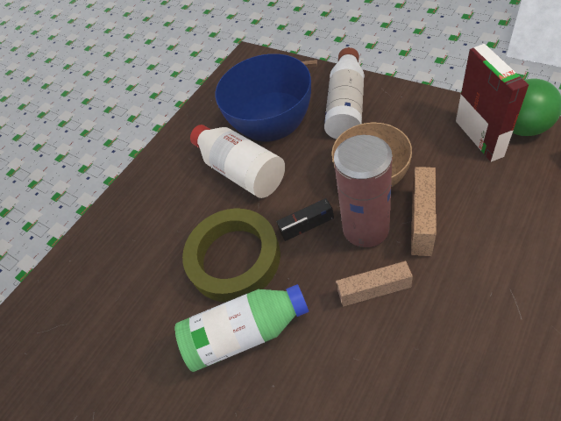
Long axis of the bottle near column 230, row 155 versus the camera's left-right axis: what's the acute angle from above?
approx. 42°
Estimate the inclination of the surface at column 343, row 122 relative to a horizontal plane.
approx. 90°
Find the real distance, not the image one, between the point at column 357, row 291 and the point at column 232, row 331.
approx. 13 cm
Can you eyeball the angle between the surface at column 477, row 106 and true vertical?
approx. 0°
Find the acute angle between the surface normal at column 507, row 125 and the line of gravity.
approx. 90°
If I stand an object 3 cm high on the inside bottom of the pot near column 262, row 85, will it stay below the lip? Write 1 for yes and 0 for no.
1
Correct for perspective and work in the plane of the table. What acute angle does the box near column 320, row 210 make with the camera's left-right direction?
approx. 23°
